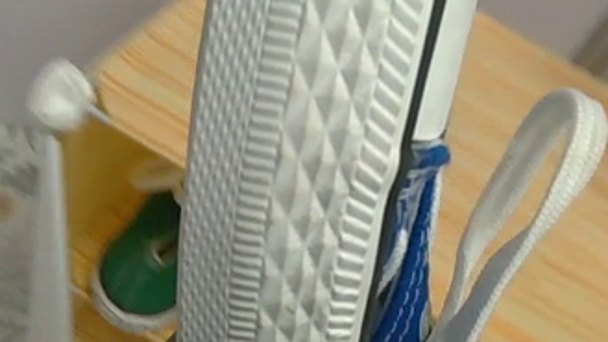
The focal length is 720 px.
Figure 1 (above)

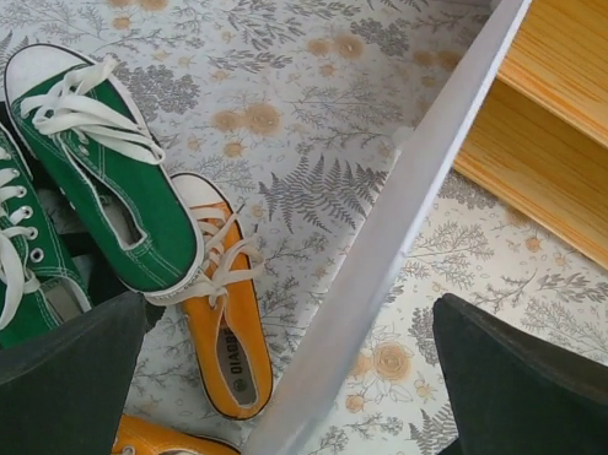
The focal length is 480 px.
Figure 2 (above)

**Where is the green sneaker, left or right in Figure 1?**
Left

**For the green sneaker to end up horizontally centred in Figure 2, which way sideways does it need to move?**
Right

